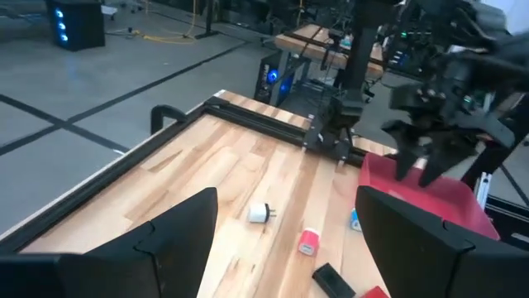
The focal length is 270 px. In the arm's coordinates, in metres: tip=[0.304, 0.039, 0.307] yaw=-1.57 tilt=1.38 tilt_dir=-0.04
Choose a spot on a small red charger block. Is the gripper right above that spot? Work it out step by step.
Small red charger block: at (309, 239)
Going straight down, the gripper lands: below the picture
Error right in the picture ≈ 0.123 m
Error up in the picture ≈ 0.234 m
Picture right, in the arm's axes = (cos(yaw), sin(yaw)) = (cos(-1.57), sin(-1.57)) = (0.001, -1.000)
Picture up, in the arm's axes = (-sin(yaw), cos(yaw)) = (1.000, 0.001)
Move = error right × picture right + error up × picture up = 0.123 × (0.001, -1.000) + 0.234 × (1.000, 0.001) = (0.234, -0.123) m
New position = tip + move = (0.304, 0.039) + (0.234, -0.123) = (0.538, -0.084) m
Distance to move = √(0.234² + (-0.123)²) = 0.264 m
Lined up (within 0.02 m)? 0.264 ≥ 0.02, so no
